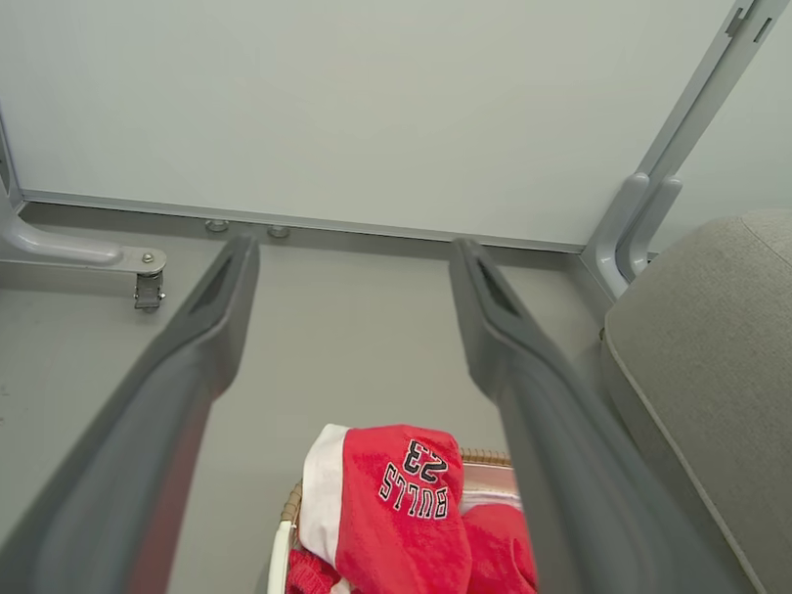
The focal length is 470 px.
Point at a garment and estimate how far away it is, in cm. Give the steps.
Pixel: (384, 473)
Edge pixels: (300, 509), (460, 509)
Size in the image = 460 - 300 = 160 px
True size ≈ 13.8 cm
Depth = focal length × true size / size in the image = 470 × 13.8 / 160 = 40.5 cm
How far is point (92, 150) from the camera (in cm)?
70.4
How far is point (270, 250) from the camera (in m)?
0.862
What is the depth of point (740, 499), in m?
0.441
